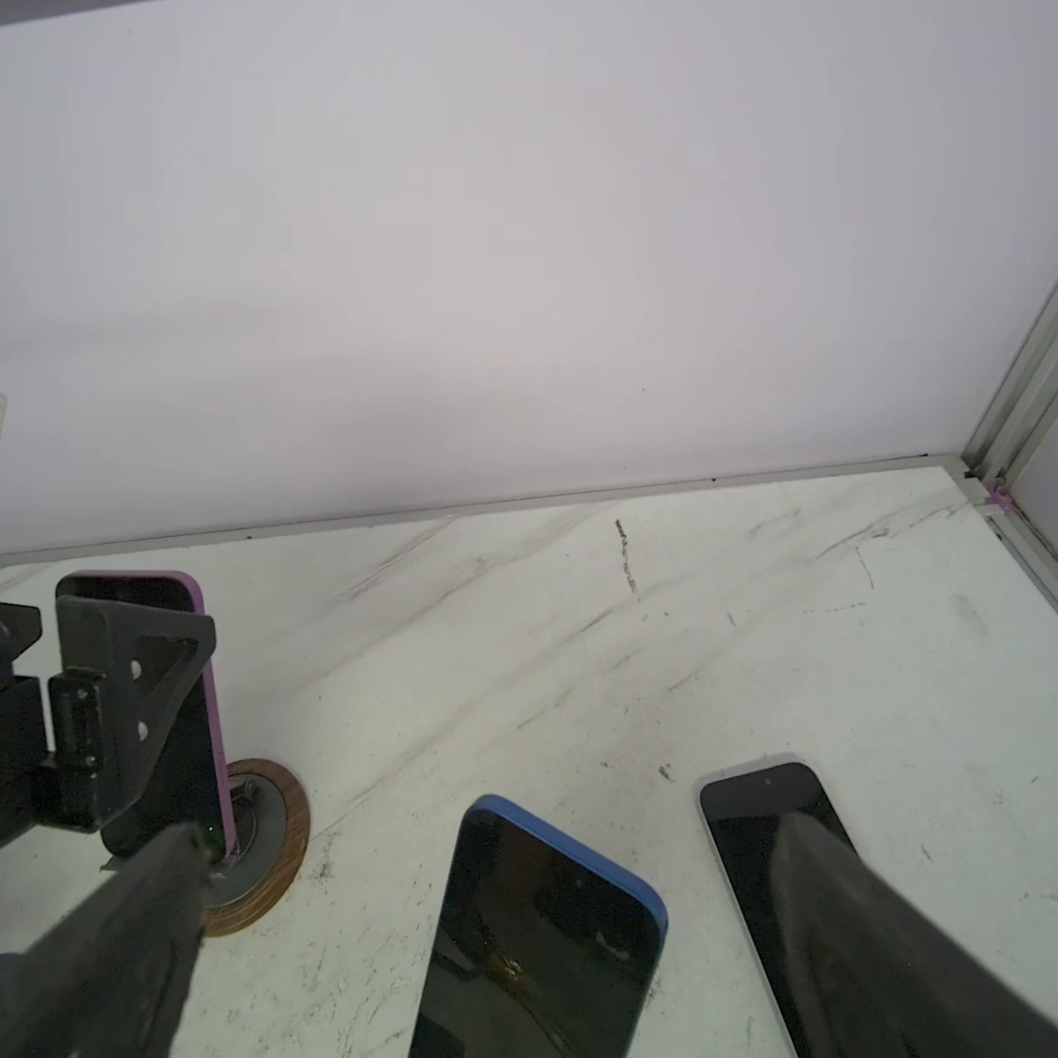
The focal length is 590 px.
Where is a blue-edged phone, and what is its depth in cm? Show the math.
Position in the image: (552, 923)
Endpoints: (438, 923), (653, 971)
Size in the image = sqrt((653 - 438)**2 + (971 - 923)**2) = 220 px
True size ~ 7.6 cm
Depth = focal length * true size / size in the image = 590 * 7.6 / 220 = 20.4 cm
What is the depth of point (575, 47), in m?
0.331
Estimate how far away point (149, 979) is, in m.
0.082
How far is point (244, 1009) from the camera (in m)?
0.314
